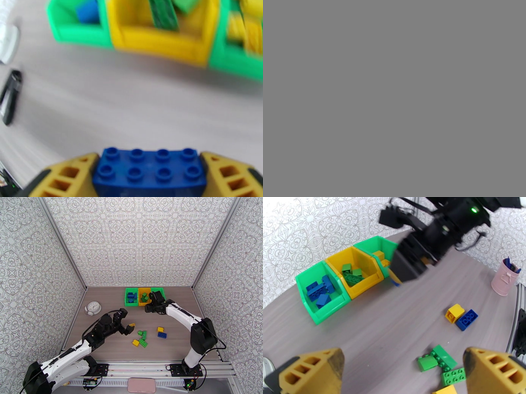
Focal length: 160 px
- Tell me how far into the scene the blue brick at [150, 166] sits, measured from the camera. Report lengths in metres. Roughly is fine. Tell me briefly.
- That's 0.06 m.
